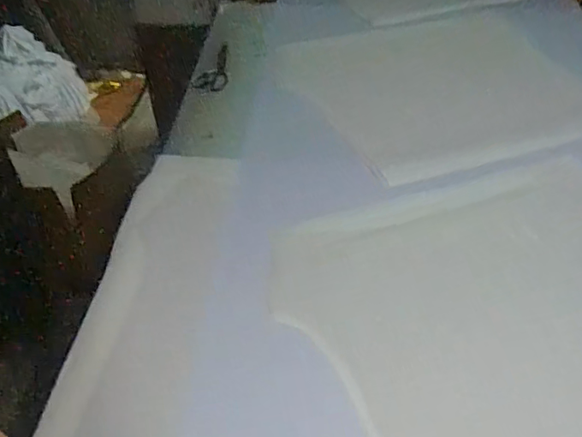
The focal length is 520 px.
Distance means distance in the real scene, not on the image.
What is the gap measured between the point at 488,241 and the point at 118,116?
202.0 cm

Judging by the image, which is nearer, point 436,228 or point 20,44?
point 436,228

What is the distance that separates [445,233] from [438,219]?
0.101ft

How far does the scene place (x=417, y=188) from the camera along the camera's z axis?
0.922 meters

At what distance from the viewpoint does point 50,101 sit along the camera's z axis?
2.308 m

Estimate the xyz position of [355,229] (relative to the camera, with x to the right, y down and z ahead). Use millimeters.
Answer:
(103, 17, 835)

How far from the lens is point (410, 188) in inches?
36.39

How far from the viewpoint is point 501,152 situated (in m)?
1.019

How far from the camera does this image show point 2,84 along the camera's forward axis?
225.8 centimetres

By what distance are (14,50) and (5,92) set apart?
0.607ft

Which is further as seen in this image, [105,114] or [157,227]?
[105,114]

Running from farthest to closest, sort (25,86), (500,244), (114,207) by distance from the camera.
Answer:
1. (25,86)
2. (114,207)
3. (500,244)

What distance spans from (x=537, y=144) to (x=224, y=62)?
26.47 inches

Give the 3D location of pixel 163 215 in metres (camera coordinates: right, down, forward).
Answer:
(-0.238, -0.006, 0.978)

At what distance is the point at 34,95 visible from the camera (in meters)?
2.243

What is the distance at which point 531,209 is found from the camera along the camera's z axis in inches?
33.60

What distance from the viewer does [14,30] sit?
230.1cm

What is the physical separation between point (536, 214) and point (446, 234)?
151 millimetres

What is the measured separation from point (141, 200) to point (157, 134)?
4.439 feet

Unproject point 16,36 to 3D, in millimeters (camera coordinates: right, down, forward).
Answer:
(-1227, -813, 2333)

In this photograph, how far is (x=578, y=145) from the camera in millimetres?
1050

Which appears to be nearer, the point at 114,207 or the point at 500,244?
the point at 500,244

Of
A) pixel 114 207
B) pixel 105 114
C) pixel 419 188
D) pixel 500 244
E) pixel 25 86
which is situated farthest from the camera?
pixel 105 114
